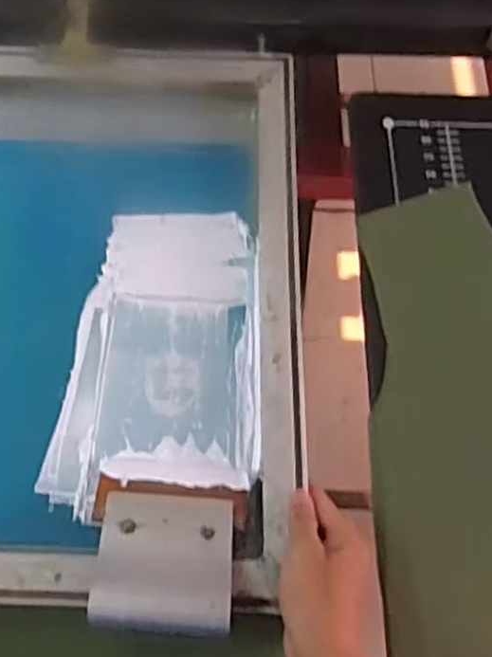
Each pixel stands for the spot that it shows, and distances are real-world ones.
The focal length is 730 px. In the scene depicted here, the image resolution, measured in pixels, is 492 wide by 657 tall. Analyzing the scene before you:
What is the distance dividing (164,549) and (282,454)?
0.119m

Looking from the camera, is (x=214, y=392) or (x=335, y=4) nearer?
(x=214, y=392)

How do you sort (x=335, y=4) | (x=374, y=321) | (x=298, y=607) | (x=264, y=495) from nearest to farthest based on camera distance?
(x=298, y=607)
(x=264, y=495)
(x=374, y=321)
(x=335, y=4)

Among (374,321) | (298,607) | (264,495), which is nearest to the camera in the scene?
(298,607)

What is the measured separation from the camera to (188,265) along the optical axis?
677 millimetres

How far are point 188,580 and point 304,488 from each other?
0.115 meters

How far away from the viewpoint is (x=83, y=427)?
624mm

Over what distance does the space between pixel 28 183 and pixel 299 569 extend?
0.431 meters

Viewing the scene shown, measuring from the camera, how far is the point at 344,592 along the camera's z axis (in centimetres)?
53.0

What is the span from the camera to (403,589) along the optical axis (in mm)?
604

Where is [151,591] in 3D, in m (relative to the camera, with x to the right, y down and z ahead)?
(-0.071, 0.185, 0.545)

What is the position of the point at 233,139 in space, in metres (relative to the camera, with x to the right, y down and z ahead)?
(-0.014, -0.189, 0.705)

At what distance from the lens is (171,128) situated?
711 mm

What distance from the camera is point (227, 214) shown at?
69.2cm

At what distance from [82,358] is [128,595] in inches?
7.92

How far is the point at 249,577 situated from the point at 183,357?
0.186 m

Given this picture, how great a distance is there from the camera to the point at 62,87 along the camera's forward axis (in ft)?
2.329

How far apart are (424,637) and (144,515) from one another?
0.753 ft

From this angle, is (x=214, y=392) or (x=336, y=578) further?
(x=214, y=392)

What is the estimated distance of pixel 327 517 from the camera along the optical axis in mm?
589

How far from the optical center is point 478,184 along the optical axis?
73.5 cm

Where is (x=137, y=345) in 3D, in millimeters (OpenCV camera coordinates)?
(-99, 13, 651)
